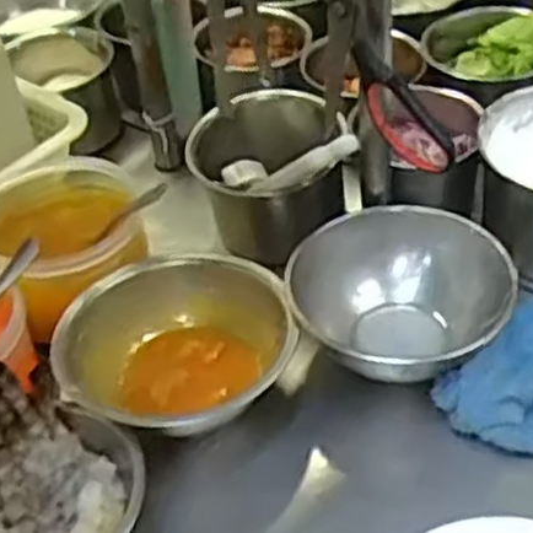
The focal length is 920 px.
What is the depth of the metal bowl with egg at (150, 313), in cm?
68.5
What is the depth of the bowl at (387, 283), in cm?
71.9
